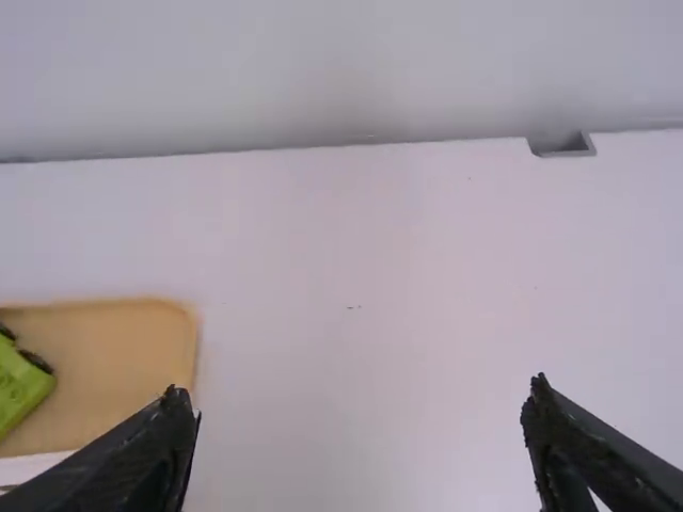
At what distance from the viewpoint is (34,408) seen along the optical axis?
0.29 metres

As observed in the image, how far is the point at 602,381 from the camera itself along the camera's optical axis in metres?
0.31

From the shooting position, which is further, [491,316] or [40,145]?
[40,145]

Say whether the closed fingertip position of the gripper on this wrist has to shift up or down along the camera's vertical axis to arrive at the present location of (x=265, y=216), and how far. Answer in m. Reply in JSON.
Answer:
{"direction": "up", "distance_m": 0.075}

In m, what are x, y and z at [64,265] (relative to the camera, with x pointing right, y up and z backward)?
(-0.245, -0.004, -0.353)

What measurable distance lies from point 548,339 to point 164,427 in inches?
12.27

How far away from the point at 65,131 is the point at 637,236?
55.2cm

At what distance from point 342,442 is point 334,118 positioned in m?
0.30

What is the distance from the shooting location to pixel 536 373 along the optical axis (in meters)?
0.31

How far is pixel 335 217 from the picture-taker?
380mm

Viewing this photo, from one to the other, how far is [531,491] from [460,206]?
0.23m

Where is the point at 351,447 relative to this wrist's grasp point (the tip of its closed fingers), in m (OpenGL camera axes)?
(0.000, -0.094, -0.189)

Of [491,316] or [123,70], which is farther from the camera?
[123,70]

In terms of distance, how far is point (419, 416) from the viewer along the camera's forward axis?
0.29 m

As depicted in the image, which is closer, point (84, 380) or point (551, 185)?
point (84, 380)

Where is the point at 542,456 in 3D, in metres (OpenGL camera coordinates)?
(0.037, -0.038, -0.080)

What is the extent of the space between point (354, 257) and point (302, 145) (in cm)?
15.9

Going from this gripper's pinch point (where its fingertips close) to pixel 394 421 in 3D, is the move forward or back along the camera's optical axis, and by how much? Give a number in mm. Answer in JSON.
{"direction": "forward", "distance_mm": 197}

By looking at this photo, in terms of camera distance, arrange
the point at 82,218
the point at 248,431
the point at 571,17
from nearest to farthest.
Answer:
the point at 248,431 < the point at 571,17 < the point at 82,218

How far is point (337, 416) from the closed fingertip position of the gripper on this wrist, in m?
0.21

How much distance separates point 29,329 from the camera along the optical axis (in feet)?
1.04

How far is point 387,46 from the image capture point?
0.36 meters

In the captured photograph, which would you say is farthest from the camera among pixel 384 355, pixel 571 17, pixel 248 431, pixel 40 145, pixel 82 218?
pixel 40 145

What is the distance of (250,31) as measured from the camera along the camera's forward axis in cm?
33.6

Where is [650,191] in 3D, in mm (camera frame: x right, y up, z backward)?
(289, 66, -397)

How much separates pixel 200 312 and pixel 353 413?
145 millimetres

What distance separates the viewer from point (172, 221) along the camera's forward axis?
0.38 m
